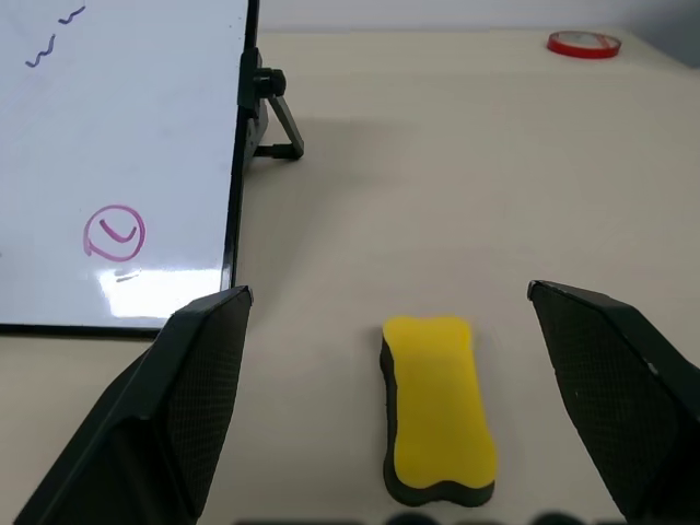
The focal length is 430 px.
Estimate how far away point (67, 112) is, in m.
0.212
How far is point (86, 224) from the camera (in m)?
0.199
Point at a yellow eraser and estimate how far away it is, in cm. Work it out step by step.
Position in the image: (436, 409)
Opposite edges: (435, 317), (442, 500)
Size in the image = sqrt((442 - 435)**2 + (500 - 317)**2) = 183 px
Actual size ~ 7.1 cm
Depth = focal length * actual size / size in the image = 430 * 7.1 / 183 = 16.7 cm
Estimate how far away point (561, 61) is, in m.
0.474
